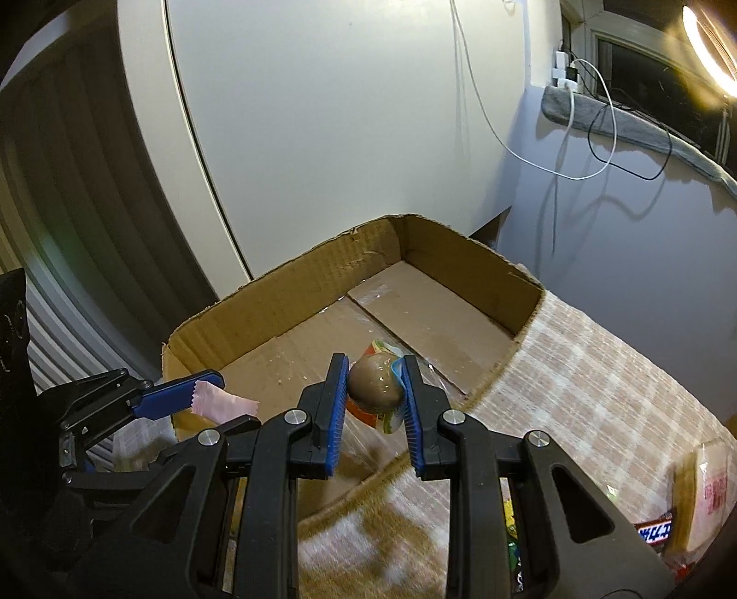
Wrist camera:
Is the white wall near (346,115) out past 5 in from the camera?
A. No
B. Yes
B. Yes

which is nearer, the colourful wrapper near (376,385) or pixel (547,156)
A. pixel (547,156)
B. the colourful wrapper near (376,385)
B. the colourful wrapper near (376,385)

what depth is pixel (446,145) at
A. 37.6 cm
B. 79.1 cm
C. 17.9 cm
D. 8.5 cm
A. 37.6 cm

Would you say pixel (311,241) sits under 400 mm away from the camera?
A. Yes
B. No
A. Yes

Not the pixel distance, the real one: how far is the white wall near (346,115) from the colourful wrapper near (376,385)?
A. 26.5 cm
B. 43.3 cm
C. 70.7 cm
A. 26.5 cm

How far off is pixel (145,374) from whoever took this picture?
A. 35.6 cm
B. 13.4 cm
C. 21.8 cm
A. 35.6 cm

